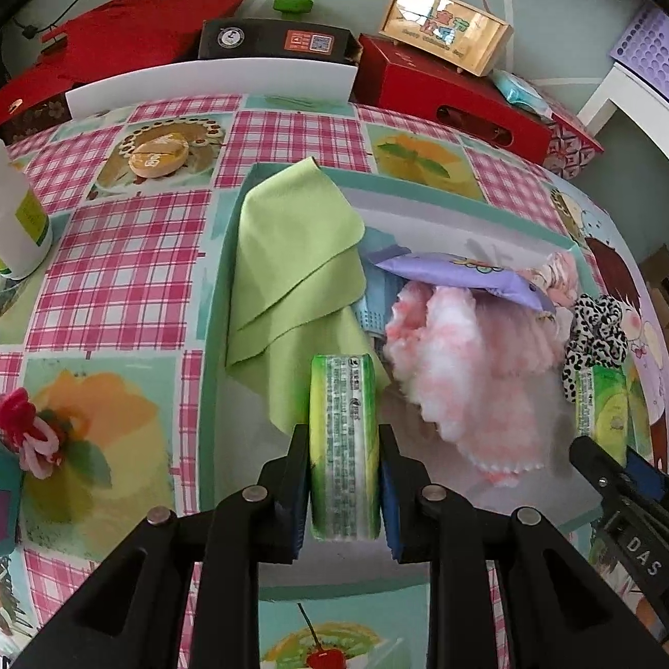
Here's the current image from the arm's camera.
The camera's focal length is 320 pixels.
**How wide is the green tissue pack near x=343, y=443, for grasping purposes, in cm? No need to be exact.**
~2 centimetres

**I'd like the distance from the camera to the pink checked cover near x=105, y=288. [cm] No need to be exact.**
~15 centimetres

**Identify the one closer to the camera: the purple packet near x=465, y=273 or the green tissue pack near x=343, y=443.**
the green tissue pack

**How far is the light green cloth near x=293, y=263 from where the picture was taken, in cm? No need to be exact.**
~15 centimetres

